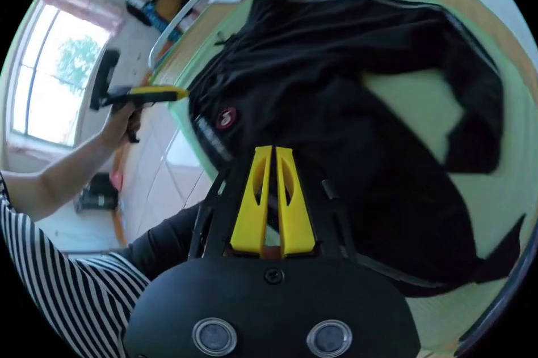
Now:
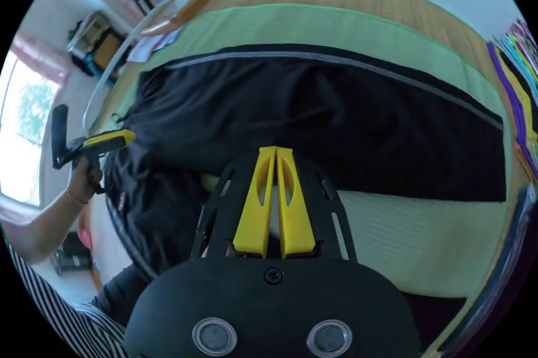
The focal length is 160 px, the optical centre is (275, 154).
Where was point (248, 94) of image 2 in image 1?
[394, 46]
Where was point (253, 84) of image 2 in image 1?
[398, 41]
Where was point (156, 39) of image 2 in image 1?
out of view
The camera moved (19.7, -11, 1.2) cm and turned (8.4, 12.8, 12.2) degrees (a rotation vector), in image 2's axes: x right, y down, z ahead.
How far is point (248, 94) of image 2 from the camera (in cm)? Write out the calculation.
In image 1: (394, 46)
Lens distortion: too large to triangulate
Estimated depth: about 30.5 cm
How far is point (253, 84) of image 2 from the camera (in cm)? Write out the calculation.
In image 1: (398, 41)
Lens distortion: too large to triangulate
Estimated depth: about 30.8 cm
